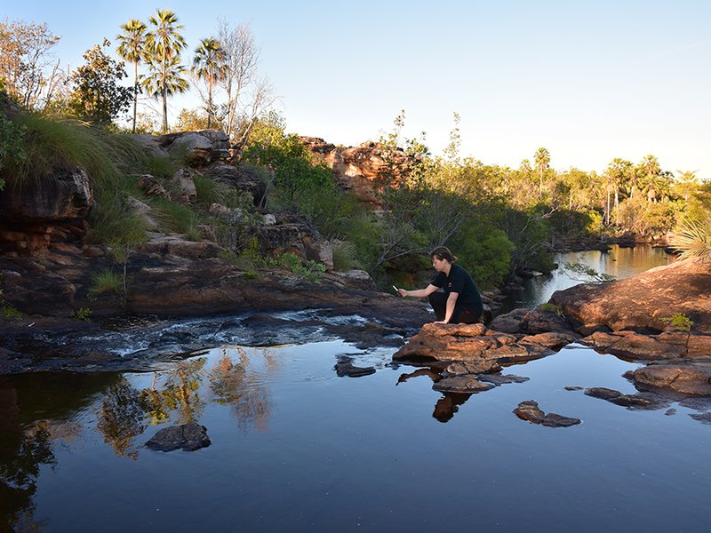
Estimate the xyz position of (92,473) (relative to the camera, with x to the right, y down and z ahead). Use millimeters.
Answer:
(-2092, 1653, 4566)

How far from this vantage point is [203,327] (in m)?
10.4

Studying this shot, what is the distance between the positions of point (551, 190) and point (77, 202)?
64.7 m

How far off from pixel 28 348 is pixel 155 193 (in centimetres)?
916

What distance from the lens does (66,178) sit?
11594 millimetres

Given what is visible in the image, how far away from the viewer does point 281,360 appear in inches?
332

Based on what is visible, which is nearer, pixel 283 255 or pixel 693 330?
pixel 693 330

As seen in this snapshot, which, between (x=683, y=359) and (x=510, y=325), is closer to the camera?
(x=683, y=359)

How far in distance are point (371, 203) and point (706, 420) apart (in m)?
32.1

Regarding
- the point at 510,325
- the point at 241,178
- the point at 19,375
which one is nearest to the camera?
the point at 19,375

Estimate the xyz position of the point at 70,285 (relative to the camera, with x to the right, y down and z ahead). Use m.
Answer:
(-5.38, 0.36, 10.82)

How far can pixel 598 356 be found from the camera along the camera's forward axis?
29.8 feet

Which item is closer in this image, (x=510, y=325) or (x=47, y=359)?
(x=47, y=359)

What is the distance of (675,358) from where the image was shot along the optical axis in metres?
8.46

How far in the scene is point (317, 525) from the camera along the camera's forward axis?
3916 millimetres

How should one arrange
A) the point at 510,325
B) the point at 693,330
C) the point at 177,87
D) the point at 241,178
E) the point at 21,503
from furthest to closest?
the point at 177,87, the point at 241,178, the point at 510,325, the point at 693,330, the point at 21,503

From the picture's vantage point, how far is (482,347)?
852 cm

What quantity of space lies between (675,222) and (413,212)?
55.3 meters

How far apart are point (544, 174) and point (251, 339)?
7633 cm

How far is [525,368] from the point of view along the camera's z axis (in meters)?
8.14

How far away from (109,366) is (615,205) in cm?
8215

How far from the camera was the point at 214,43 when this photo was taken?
4184 centimetres

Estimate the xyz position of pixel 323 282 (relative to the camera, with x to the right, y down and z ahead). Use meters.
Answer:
(-0.82, 0.40, 14.84)
